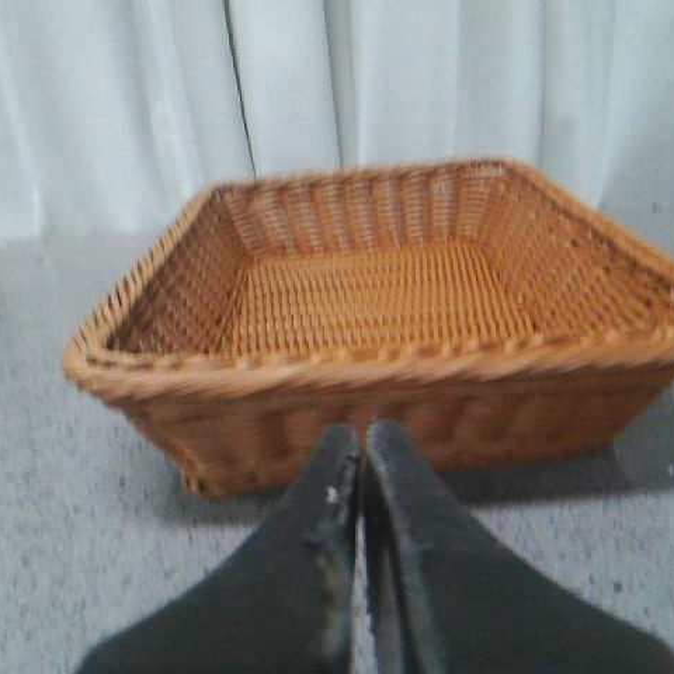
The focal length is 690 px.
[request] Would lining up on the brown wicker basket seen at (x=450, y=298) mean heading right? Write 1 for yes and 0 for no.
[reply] 1
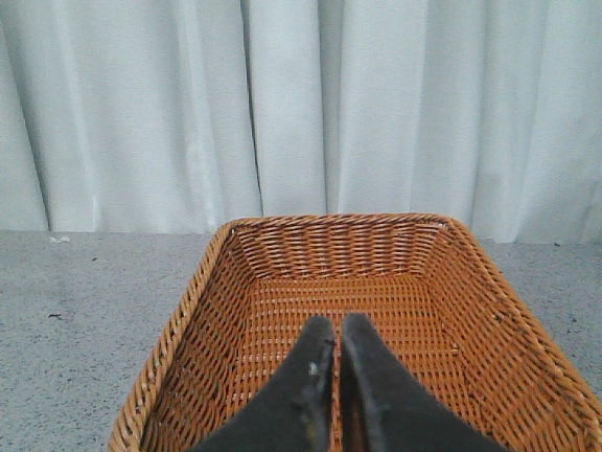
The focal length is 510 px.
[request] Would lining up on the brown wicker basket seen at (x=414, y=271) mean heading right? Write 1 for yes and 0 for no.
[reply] 1
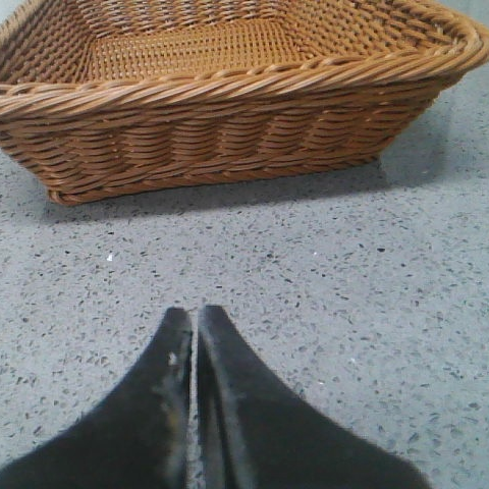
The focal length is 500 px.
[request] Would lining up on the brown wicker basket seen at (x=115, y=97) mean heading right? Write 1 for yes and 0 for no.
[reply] 0
